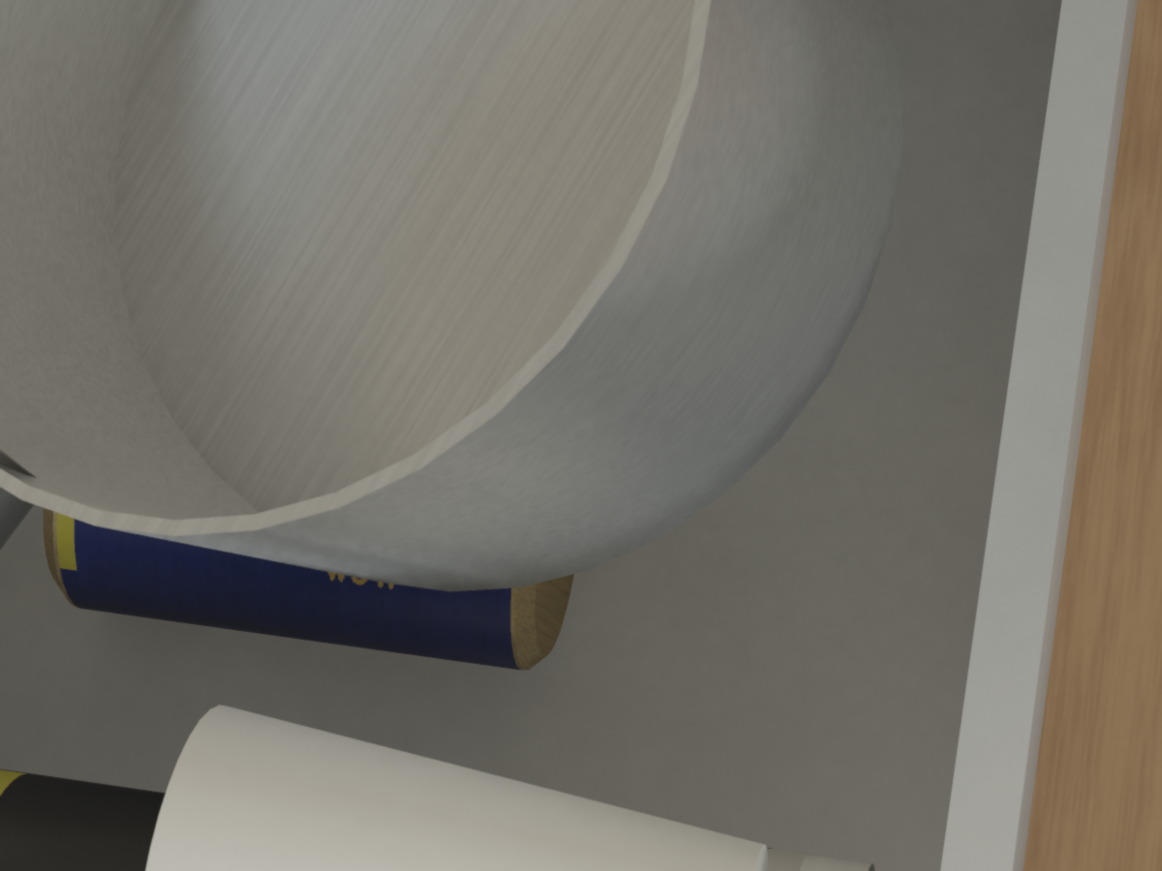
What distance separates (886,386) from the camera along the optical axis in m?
0.828

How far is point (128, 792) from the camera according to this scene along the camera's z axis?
2.338 feet

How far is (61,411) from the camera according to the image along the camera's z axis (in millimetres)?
685

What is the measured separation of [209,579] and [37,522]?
85 millimetres

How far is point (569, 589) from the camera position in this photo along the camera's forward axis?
0.813 m

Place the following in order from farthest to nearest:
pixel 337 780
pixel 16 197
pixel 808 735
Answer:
pixel 808 735 → pixel 16 197 → pixel 337 780

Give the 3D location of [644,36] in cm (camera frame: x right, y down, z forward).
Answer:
(1.4, -8.7, 70.2)

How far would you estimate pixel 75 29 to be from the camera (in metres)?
0.731

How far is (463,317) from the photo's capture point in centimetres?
70.9

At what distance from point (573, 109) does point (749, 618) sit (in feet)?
0.537

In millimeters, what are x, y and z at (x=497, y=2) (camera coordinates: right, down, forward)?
(-19, -96, 718)

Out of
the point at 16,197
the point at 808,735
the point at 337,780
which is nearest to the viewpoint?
the point at 337,780

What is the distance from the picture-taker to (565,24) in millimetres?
710

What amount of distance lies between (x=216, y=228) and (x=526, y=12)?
0.088 metres

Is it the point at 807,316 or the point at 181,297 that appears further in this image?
the point at 181,297

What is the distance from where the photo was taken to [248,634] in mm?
825

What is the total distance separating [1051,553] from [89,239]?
0.784ft

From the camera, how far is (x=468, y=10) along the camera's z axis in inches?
28.37

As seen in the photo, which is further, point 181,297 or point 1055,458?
point 181,297

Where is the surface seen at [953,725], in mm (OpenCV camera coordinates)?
(92, 71, 797)

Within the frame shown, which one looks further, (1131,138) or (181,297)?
(1131,138)

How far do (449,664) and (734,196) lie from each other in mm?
248

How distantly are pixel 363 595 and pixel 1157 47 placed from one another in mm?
261
